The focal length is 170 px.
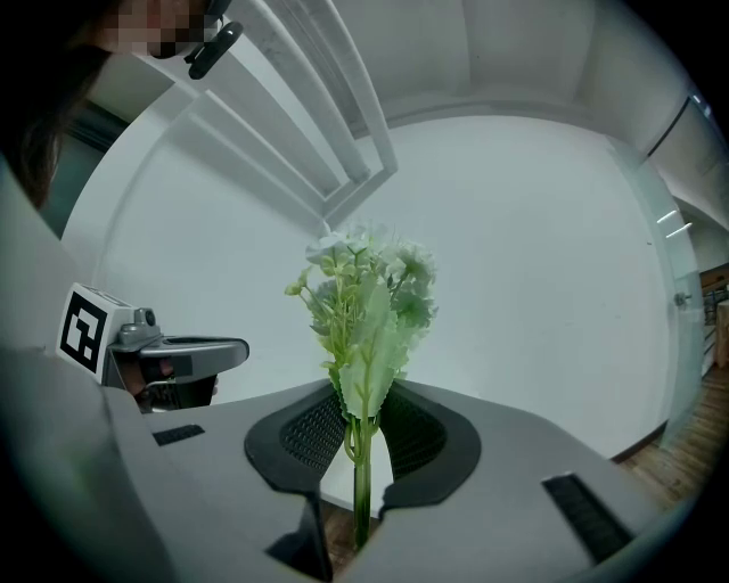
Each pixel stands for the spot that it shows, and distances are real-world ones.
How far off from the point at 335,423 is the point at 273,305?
0.718 m

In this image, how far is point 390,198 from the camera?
0.935 meters

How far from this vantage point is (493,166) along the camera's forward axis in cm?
73.0

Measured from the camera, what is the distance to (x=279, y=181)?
755 millimetres

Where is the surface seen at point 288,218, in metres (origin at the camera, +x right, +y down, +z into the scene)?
(-0.400, -0.380, 0.811)

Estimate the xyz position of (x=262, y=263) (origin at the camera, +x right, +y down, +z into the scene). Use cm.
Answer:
(-43.2, -11.5, 65.2)

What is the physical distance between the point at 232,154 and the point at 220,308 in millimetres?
635

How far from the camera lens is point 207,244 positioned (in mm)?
446

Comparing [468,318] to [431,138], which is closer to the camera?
[468,318]

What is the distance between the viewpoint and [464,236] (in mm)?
743

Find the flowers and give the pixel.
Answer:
(366, 289)

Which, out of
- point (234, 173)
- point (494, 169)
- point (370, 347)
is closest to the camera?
point (370, 347)

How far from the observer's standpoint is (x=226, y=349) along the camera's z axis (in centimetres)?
13.9

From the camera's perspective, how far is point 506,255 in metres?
0.654

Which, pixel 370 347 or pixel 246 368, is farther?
pixel 246 368

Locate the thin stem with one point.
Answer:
[360,484]

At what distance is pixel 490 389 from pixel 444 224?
79.4 centimetres

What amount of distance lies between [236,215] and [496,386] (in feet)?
4.152

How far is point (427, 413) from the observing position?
0.190 feet
